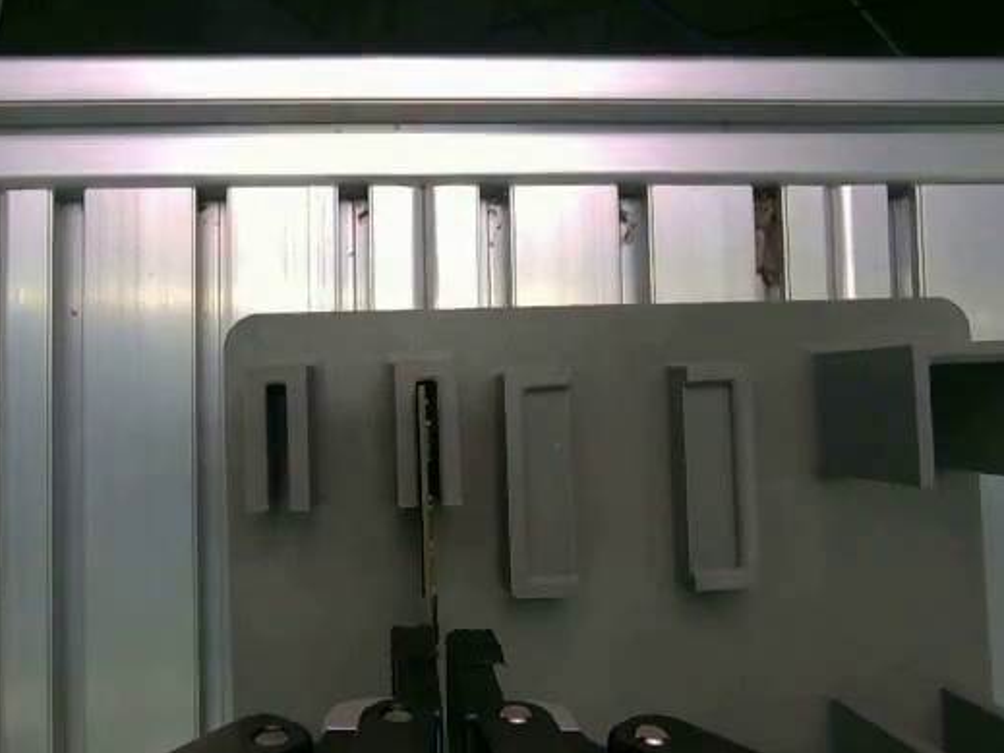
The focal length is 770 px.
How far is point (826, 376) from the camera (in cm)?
20.4
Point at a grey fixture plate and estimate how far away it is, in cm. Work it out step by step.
Pixel: (627, 661)
Endpoints: (230, 549), (979, 533)
Span in the image = √((979 − 230)² + (549 − 533)²) = 749 px
Physical span ≈ 20.6 cm
Distance from the camera = focal length × physical span / span in the image = 770 × 20.6 / 749 = 21.2 cm
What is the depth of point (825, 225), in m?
0.220
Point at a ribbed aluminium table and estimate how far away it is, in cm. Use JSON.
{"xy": [6, 465], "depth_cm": 20.9}
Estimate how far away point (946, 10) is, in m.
1.092
